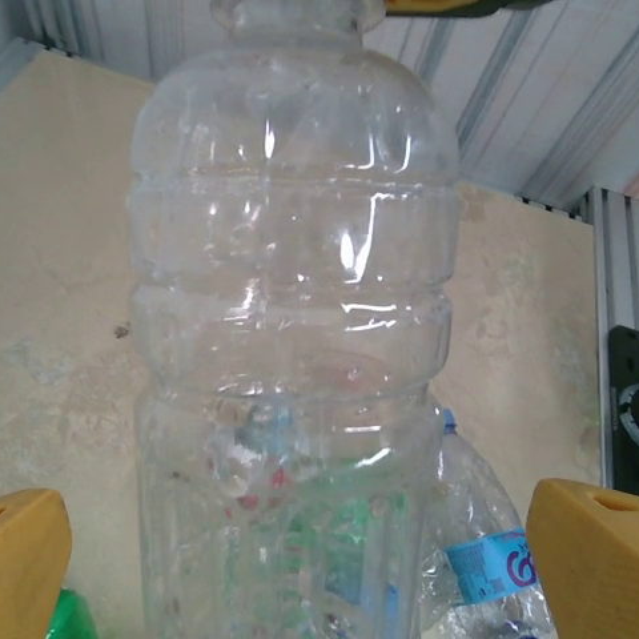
**For alignment with the blue label, is a rightward move of the end effector required?**
Yes

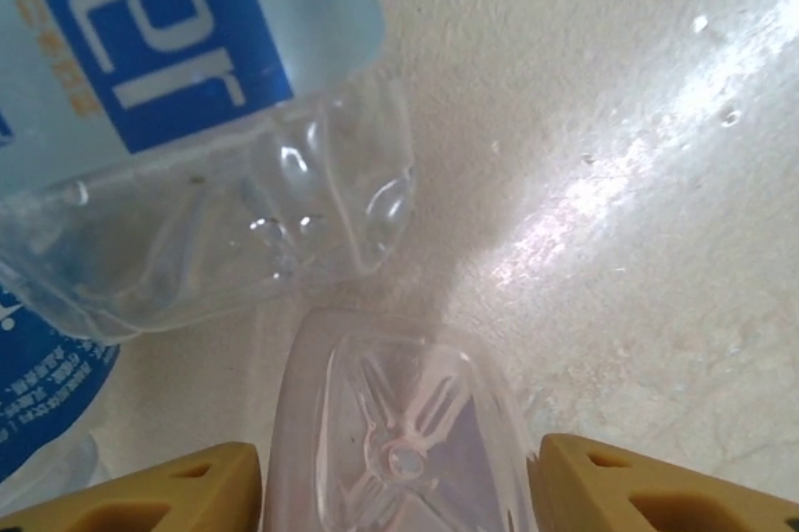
**For alignment with the blue label at x=160, y=57, is a rightward move of the end effector required?**
No

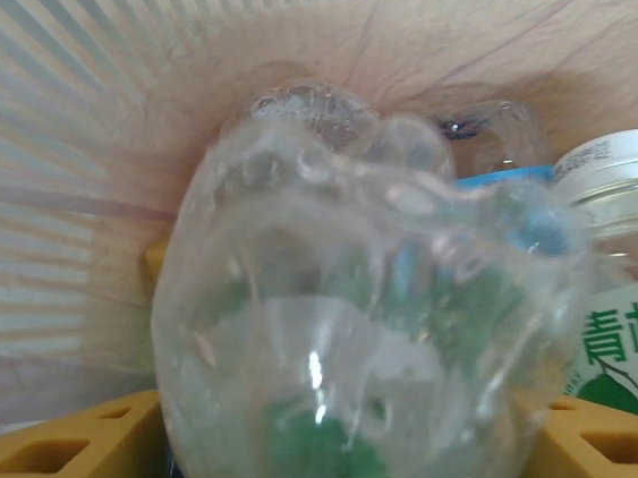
**For alignment with the white-capped bottle at x=631, y=178, is a rightward move of the end effector required?**
Yes

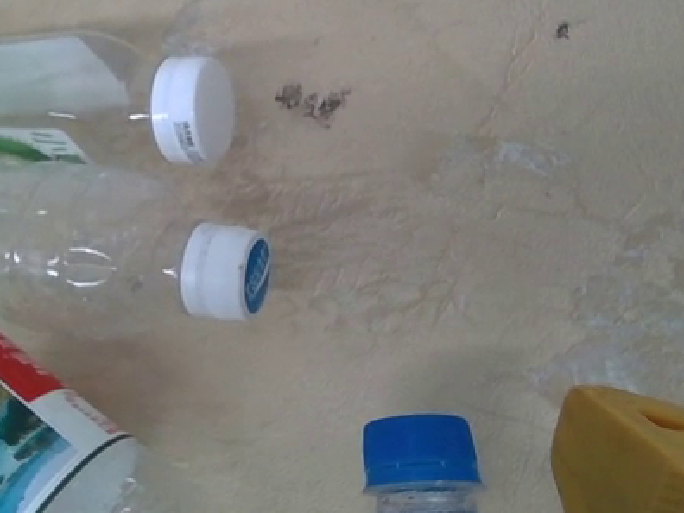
**For alignment with the blue-cap bottle at x=420, y=505, is a rightward move of the end effector required?**
Yes

